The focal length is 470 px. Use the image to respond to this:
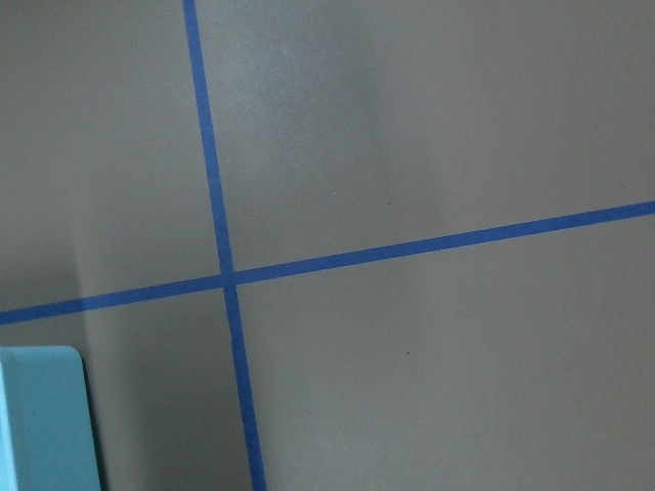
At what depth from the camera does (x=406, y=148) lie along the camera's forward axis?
0.40 m

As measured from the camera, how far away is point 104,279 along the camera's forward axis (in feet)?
1.24

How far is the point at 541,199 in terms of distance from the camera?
1.311 feet

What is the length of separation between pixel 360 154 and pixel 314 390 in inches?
7.73

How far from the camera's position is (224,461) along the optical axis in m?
0.37

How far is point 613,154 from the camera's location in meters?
0.41

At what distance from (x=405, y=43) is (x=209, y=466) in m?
0.38

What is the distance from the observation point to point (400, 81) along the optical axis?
0.40m

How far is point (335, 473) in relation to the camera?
1.238 ft

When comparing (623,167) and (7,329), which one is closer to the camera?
(7,329)

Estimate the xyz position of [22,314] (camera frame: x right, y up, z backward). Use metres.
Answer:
(-0.241, -0.056, -0.371)

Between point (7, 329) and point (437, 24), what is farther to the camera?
point (437, 24)

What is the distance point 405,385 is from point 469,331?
0.07 m

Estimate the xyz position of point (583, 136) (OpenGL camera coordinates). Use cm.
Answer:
(22.0, 9.2, -40.4)

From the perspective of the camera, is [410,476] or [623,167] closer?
[410,476]

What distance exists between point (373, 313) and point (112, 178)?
0.24 meters

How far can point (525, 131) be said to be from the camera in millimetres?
402

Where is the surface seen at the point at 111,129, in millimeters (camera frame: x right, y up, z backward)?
(-176, 93, -383)

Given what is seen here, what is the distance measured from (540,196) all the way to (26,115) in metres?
0.43

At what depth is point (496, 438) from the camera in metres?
0.39

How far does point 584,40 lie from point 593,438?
0.34m
